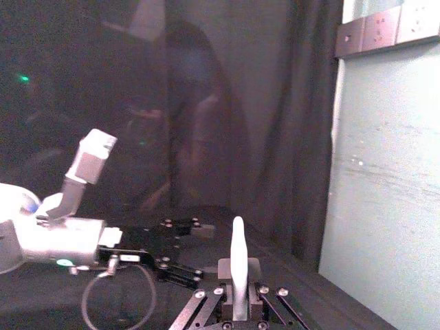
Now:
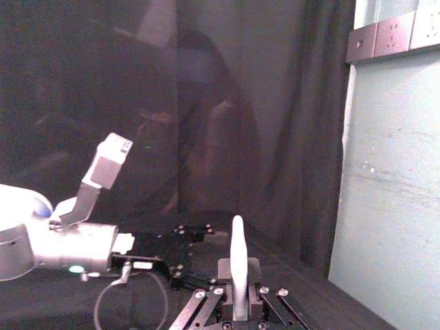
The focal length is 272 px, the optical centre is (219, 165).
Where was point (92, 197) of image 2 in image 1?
[78, 192]
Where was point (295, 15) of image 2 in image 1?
[285, 10]
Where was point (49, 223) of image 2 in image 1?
[36, 218]
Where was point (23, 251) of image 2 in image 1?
[11, 245]
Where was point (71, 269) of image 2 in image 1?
[58, 262]
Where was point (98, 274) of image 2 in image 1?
[87, 267]
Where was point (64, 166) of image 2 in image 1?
[55, 162]
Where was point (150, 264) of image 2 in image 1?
[138, 257]
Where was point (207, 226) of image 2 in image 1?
[194, 219]
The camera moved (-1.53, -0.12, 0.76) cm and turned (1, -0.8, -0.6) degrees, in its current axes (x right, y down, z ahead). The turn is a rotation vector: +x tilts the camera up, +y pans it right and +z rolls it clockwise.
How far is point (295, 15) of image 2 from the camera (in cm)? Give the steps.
Match in image 1: (285, 10)
Lens distortion: small
Without the rotation = (285, 10) rotated by (-1, 0.8, 0.6) degrees = (290, 16)
Disparity in x = 290 - 295 = -5 px, too small to triangulate
Estimated depth ≈ 77.2 cm
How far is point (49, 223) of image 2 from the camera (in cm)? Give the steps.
Match in image 1: (36, 218)
Lens distortion: small
Without the rotation = (36, 218) rotated by (-1, 0.8, 0.6) degrees = (40, 221)
Disparity in x = 40 - 49 = -9 px, too small to triangulate
Estimated depth ≈ 30.1 cm
